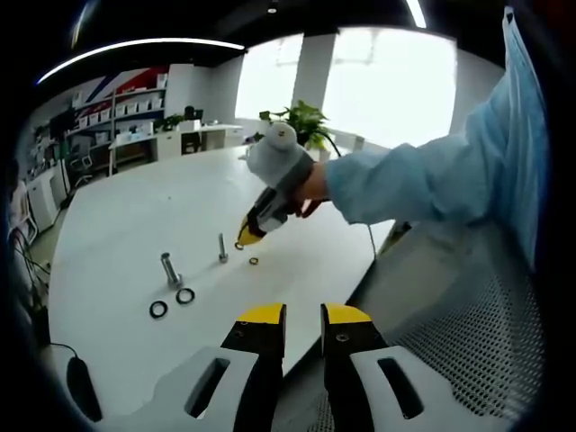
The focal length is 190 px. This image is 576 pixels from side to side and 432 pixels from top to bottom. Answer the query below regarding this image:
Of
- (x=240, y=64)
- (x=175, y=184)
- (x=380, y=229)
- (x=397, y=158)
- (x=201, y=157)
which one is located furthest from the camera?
(x=240, y=64)

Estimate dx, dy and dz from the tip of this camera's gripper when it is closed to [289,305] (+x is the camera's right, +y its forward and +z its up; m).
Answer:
(-0.018, 0.163, -0.087)

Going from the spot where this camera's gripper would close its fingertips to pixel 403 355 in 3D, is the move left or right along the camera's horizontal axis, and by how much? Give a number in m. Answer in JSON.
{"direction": "right", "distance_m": 0.042}

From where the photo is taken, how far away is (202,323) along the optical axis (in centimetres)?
22.4

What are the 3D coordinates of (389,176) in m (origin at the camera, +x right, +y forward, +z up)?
(0.101, 0.203, 0.050)

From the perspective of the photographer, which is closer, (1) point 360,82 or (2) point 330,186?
(2) point 330,186

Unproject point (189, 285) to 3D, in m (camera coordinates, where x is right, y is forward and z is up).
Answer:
(-0.195, 0.276, -0.113)

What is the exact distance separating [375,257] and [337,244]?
99 millimetres

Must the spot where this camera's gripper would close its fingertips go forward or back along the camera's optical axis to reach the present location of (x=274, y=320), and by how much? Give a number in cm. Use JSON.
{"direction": "back", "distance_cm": 3.8}

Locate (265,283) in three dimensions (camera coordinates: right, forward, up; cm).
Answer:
(-6.5, 31.9, -11.0)

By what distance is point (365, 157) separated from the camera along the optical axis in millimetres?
225

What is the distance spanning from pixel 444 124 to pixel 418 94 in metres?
0.473

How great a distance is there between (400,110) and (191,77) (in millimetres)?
5277

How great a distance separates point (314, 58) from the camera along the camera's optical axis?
7.400 ft

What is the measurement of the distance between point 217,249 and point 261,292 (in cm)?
14.1

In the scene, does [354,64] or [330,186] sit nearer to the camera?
[330,186]

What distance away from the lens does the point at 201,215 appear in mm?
466

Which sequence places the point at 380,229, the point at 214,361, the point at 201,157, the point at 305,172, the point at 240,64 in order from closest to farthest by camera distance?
the point at 214,361, the point at 305,172, the point at 380,229, the point at 201,157, the point at 240,64

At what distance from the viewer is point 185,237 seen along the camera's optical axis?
382 millimetres

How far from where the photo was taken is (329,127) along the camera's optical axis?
8.529ft

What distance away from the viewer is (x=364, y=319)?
0.087m

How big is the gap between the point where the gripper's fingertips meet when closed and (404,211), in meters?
0.164

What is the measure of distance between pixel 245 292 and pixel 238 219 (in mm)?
235

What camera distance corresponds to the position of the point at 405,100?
1.780m

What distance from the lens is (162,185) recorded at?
594 mm

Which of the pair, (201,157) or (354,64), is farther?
(354,64)

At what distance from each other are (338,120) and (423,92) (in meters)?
1.294
